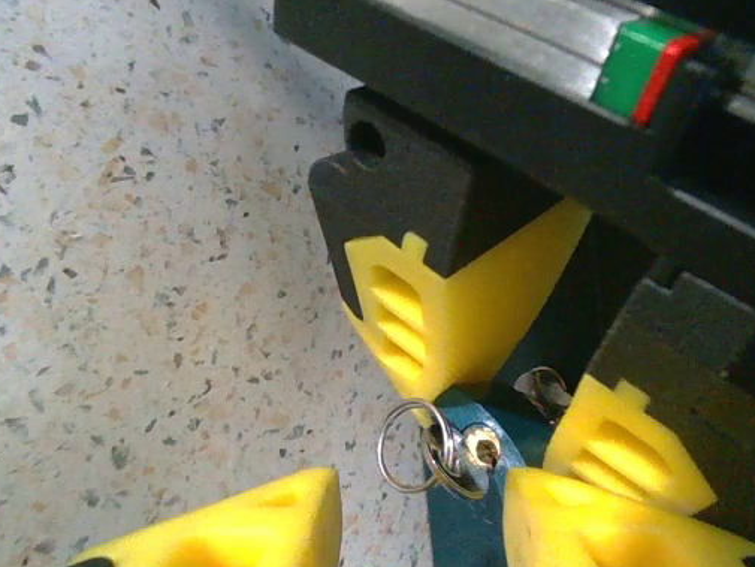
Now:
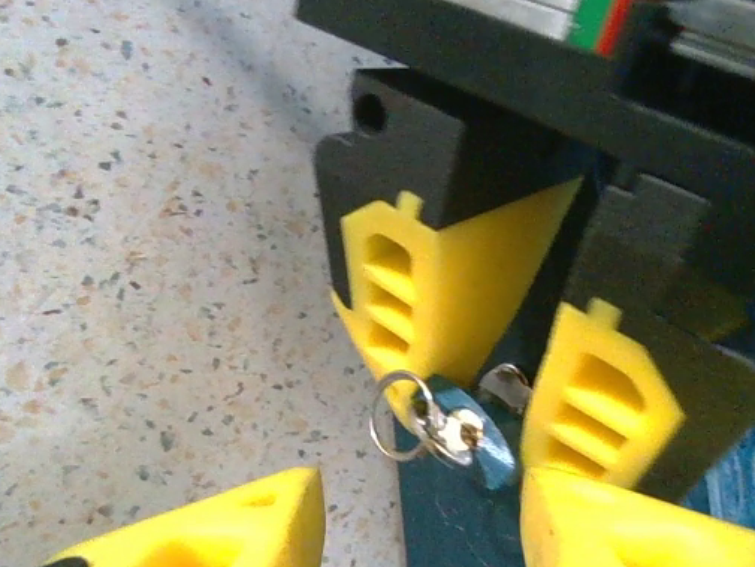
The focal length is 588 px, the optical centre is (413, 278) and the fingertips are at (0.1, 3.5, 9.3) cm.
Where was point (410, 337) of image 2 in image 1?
[423, 359]
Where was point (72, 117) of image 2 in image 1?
out of view
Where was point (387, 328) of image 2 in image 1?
[400, 346]
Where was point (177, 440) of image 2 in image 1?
[131, 455]
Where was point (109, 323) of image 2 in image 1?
[38, 323]
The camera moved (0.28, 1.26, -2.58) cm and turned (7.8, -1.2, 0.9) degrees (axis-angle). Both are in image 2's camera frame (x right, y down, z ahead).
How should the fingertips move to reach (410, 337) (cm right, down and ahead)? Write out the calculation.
In image 1: (423, 359)
Lens distortion: small
With the camera's turn undone = (423, 359) rotated by (-7.8, 1.2, -0.9) degrees = (438, 442)
Disparity in y = 442 − 337 = 105 px
Pixels from centre = 442 − 278 = 164 px
Depth = (focal length × move down − pixels from centre × move ahead) / disparity = (588 × 1.26 − 164 × (-2.58)) / 105 = (740.88 − (-423.12)) / 105 = 1164 / 105 = 11.1 cm
Right of the camera = (x − centre x) × depth / focal length = (410 − 413) × 11.1 / 588 = -0.1 cm
Down from the camera = (y − centre y) × depth / focal length = (337 − 278) × 11.1 / 588 = 1.1 cm
Offset = (right, down, depth) − fingertips = (-0.1, 1.1, 11.1) − (0.1, 3.5, 9.3) = (-0.2, -2.4, 1.8) cm
Between the fingers? no
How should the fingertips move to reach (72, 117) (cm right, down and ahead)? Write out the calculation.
In image 1: out of view, so can't triangulate
Depth ≈ 12.5 cm
Right of the camera = (x − centre x) × depth / focal length = (72 − 413) × 12.5 / 588 = -7.2 cm
Down from the camera = (y − centre y) × depth / focal length = (117 − 278) × 12.5 / 588 = -3.4 cm
Offset = (right, down, depth) − fingertips = (-7.2, -3.4, 12.5) − (0.1, 3.5, 9.3) = (-7.3, -6.9, 3.2) cm
Between the fingers? no
